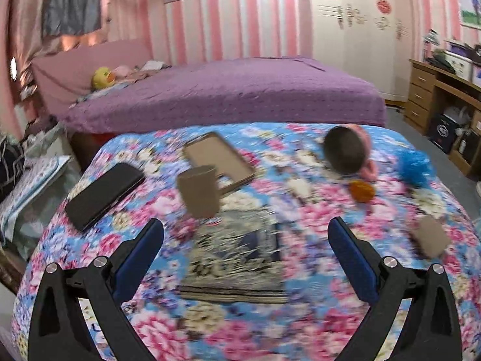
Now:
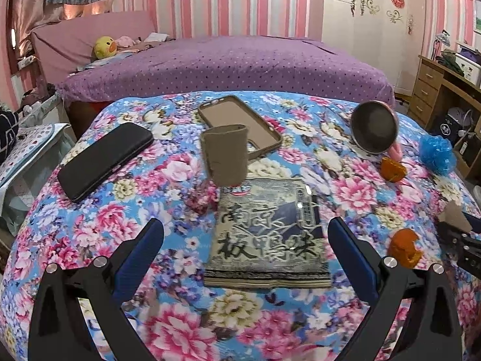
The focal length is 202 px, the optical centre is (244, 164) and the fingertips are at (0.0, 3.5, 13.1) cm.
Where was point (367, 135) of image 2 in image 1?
[339, 158]
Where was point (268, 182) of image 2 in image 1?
[237, 213]
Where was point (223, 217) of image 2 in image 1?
[197, 244]
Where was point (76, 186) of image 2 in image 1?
[82, 217]
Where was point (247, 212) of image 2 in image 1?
[217, 240]
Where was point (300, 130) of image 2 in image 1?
[273, 161]
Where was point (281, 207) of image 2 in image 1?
[246, 234]
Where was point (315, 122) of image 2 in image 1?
[289, 151]
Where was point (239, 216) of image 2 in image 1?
[210, 243]
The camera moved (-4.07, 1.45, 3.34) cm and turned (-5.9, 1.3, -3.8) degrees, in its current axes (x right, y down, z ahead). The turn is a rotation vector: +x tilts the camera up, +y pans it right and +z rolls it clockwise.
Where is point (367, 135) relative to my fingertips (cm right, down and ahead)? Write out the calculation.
In image 1: (339, 158)
Lens distortion: too large to triangulate
Estimated depth ~ 26.2 cm
Right of the camera ~ 18.5 cm
Down from the camera ~ -4.3 cm
From the fingertips = (right, down, depth) - fingertips = (18.5, -4.3, 26.2) - (0.0, 3.5, 13.1) = (18.5, -7.8, 13.1) cm
If I closed now, would that point be between the fingertips? no
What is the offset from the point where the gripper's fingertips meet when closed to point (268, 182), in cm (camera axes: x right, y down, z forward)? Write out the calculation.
In image 1: (237, 213)
Lens distortion: small
Corrected for the turn = (237, 213) rotated by (5.9, -1.3, 3.8) degrees = (230, 191)
Shift in x = 230 - 268 = -38 px
Pixels from centre = 230 - 244 = -14 px
Depth = (focal length * move right - pixels from centre * move ahead) / shift = (202 * (-4.07) - (-14) * 3.34) / (-38) = (-822.14 - (-46.76)) / (-38) = -775.38 / (-38) = 20.4 cm
Right of the camera = (x - centre x) * depth / focal length = (268 - 244) * 20.4 / 202 = 2.4 cm
Down from the camera = (y - centre y) * depth / focal length = (182 - 164) * 20.4 / 202 = 1.8 cm
From the fingertips = (right, down, depth) - fingertips = (2.4, 1.8, 20.4) - (0.0, 3.5, 13.1) = (2.4, -1.7, 7.3) cm
If I closed now, would that point be between the fingertips? no
